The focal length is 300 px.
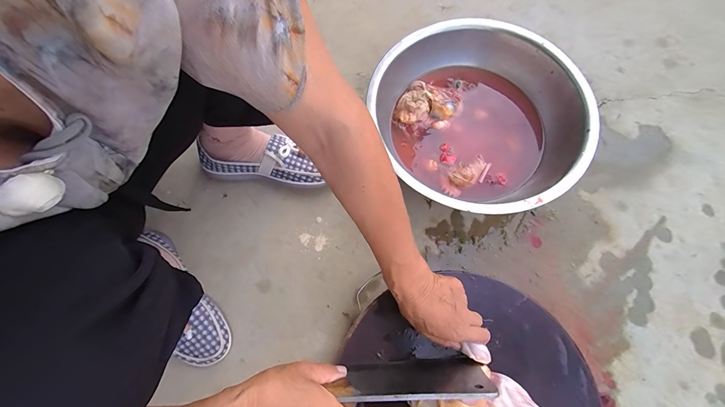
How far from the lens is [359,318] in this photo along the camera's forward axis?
460mm

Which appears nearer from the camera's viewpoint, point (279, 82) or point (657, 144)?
point (279, 82)

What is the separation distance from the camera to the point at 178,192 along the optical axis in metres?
0.57

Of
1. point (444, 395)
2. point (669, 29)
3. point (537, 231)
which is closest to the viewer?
point (444, 395)

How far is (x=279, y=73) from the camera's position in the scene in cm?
21.1

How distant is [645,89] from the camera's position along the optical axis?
2.058 feet

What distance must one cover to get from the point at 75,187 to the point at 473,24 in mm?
620

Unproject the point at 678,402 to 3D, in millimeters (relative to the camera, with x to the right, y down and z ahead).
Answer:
(474, 298, 456)

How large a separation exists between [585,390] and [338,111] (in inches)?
19.51

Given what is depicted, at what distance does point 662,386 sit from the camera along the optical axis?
1.517 feet

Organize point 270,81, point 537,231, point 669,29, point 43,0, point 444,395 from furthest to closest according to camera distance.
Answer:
point 669,29
point 537,231
point 444,395
point 270,81
point 43,0

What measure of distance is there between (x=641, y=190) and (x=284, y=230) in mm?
651

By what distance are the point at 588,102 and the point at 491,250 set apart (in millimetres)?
284

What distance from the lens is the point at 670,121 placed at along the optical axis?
0.61 metres

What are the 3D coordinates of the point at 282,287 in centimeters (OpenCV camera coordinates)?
(-13.5, 14.2, 51.1)

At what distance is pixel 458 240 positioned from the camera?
1.734 ft

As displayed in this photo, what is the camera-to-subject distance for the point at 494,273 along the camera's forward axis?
508 mm

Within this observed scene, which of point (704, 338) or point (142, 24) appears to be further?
point (704, 338)

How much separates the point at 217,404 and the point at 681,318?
0.68 meters

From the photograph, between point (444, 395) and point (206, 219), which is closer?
point (444, 395)

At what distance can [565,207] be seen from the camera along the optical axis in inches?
21.33

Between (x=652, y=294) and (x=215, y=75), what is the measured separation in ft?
2.26

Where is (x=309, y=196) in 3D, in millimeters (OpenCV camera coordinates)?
(-97, -13, 553)
